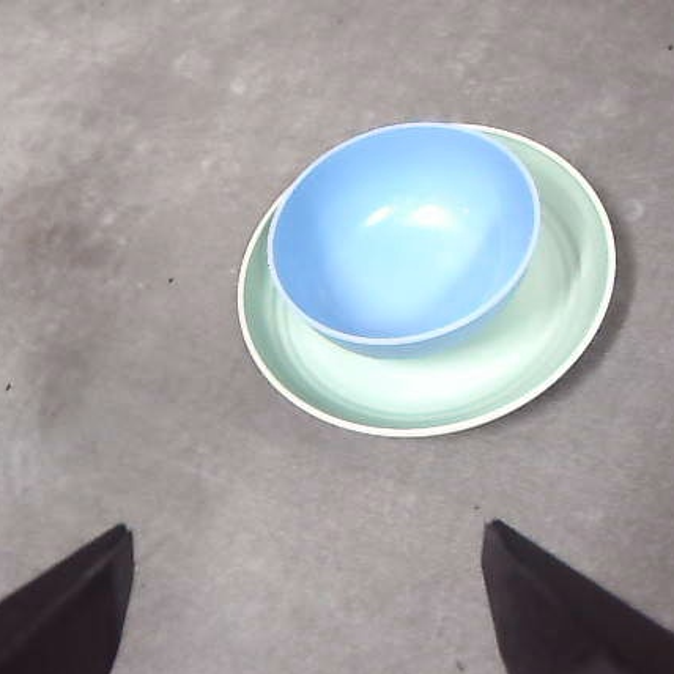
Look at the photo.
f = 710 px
end effector approach distance the bowl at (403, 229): 13 inches
hand lateral shift for the bowl: right: 2 inches
the plate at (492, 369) lateral displacement from the gripper axis: right: 4 inches
